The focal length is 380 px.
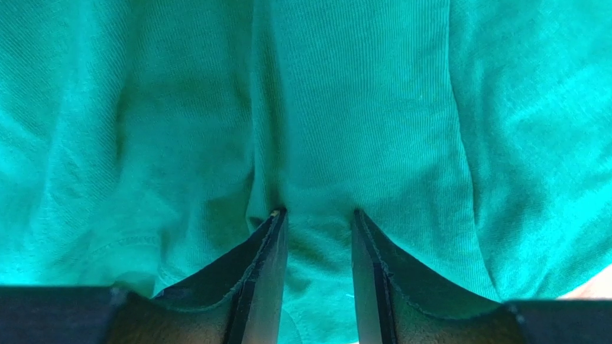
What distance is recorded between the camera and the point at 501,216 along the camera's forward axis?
14.2 centimetres

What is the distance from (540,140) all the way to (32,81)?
16.1 centimetres

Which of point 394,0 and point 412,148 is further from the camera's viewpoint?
point 412,148

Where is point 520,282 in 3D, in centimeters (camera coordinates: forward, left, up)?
(15.9, -9.1, -4.7)

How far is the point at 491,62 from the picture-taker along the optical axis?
0.11 m

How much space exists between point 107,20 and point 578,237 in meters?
0.18

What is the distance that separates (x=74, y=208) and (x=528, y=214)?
16.4cm

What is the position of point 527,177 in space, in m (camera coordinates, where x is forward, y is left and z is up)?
(0.132, -0.078, -0.002)

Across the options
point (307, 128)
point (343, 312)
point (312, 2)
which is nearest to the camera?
point (312, 2)

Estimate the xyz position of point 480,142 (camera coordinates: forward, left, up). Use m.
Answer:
(0.127, -0.059, 0.010)

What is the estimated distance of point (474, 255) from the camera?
0.494 feet

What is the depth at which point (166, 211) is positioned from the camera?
14.5 centimetres

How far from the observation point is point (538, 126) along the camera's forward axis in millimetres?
121

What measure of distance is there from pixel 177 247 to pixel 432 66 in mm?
115

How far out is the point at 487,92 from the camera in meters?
0.12

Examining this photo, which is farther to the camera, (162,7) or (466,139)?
(466,139)

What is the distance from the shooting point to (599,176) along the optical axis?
5.19 inches

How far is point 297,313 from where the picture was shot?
0.579 ft

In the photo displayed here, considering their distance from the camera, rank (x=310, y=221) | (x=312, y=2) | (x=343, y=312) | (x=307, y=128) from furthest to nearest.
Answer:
1. (x=343, y=312)
2. (x=310, y=221)
3. (x=307, y=128)
4. (x=312, y=2)

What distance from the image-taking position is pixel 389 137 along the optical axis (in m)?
0.12

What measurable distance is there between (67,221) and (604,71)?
0.18m

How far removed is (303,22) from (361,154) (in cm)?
4.7
